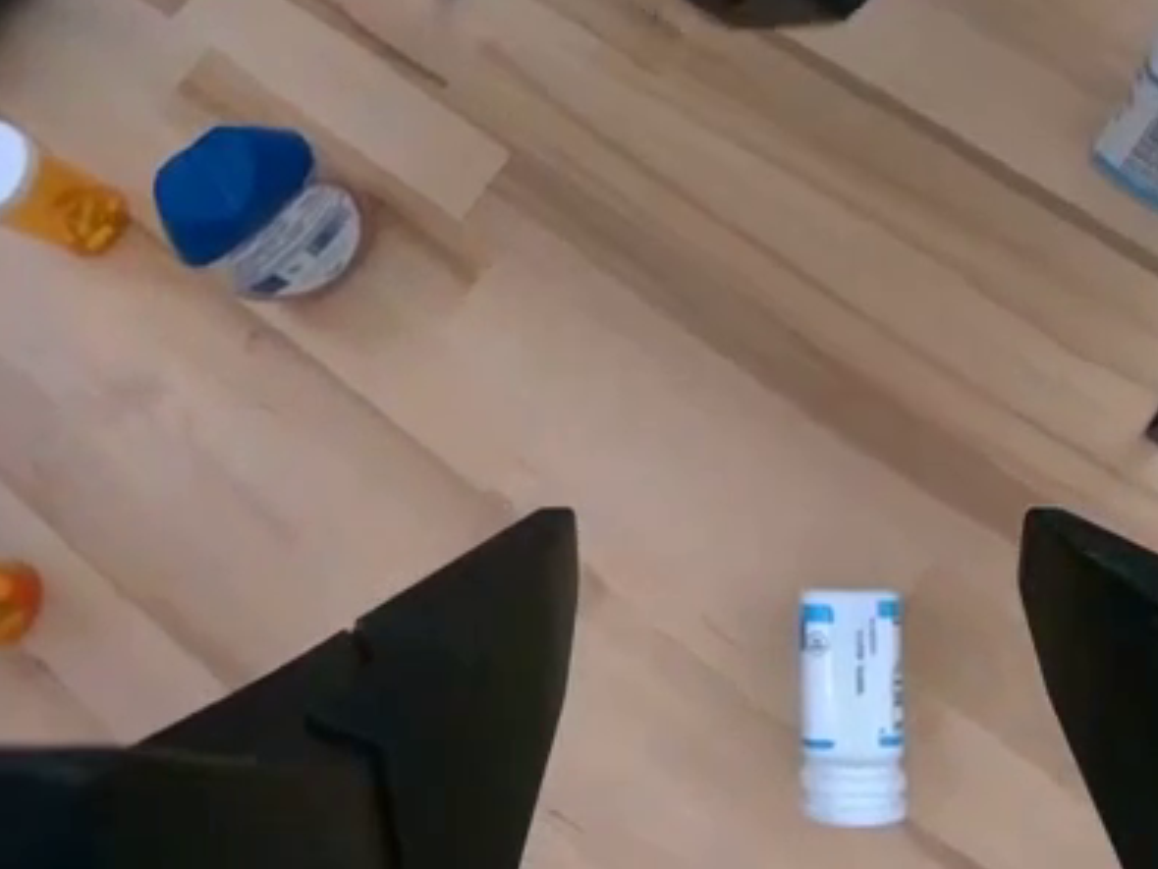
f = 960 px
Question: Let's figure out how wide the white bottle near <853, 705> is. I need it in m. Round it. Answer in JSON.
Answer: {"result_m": 0.04}

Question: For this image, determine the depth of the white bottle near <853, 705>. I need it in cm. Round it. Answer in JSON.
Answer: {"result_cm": 34}

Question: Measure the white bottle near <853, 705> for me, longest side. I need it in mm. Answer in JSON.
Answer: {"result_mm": 83}

